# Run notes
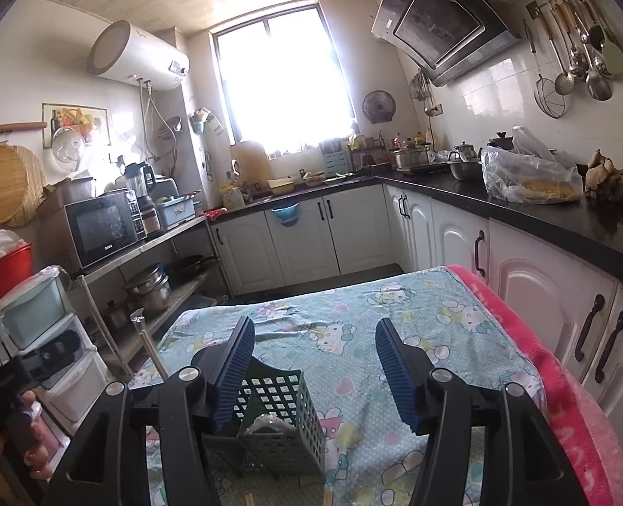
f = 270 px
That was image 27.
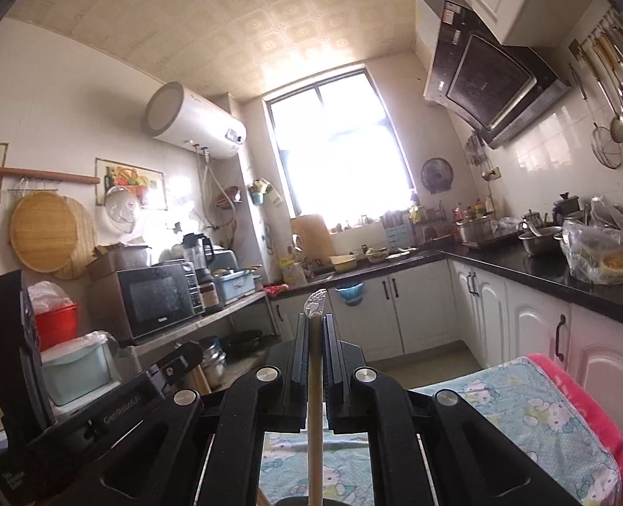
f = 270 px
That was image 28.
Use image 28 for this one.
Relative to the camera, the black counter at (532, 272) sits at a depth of 51.7 centimeters.
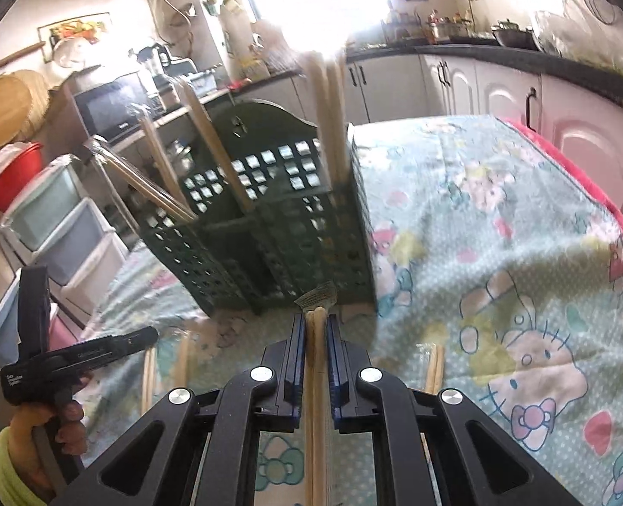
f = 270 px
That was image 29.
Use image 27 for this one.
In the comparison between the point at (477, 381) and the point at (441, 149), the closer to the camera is the point at (477, 381).
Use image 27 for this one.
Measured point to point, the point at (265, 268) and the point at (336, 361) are 154.5 centimeters apart.
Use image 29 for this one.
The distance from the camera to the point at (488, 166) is 29.5 centimeters.
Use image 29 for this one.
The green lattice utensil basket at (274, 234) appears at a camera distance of 16.6 centimeters.
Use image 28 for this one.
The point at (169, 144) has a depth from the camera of 168.2 centimeters.
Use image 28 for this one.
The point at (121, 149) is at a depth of 122.8 centimeters.
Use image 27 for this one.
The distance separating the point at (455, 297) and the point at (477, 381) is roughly 23.5 centimeters.
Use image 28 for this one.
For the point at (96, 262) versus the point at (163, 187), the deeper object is the point at (163, 187).
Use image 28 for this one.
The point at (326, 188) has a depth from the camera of 237.7 centimeters.
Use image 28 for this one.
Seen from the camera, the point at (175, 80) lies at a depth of 171.9 centimeters.
